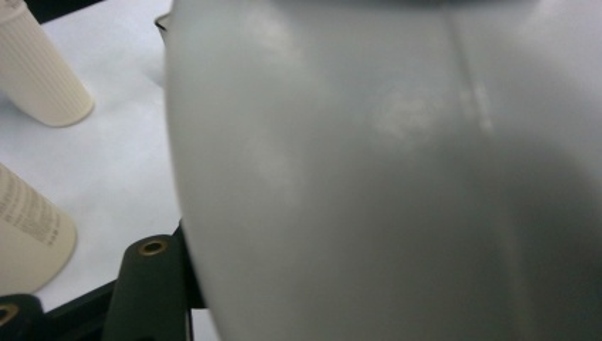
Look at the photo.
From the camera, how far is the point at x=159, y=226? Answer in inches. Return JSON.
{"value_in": 10.5}

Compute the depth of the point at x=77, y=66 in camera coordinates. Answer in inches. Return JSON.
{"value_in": 15.8}

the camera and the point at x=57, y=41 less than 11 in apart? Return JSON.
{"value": false}

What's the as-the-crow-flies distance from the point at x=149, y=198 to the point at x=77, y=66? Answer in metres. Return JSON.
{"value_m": 0.253}

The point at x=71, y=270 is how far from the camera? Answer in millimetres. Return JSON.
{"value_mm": 245}

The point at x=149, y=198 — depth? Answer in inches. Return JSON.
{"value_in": 11.1}

